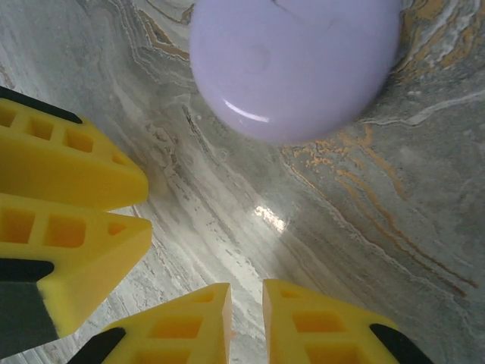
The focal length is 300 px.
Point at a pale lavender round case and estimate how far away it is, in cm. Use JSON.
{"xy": [286, 70], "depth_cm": 6.7}
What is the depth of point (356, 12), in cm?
6.2
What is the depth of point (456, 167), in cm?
7.0
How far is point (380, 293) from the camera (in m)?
0.085
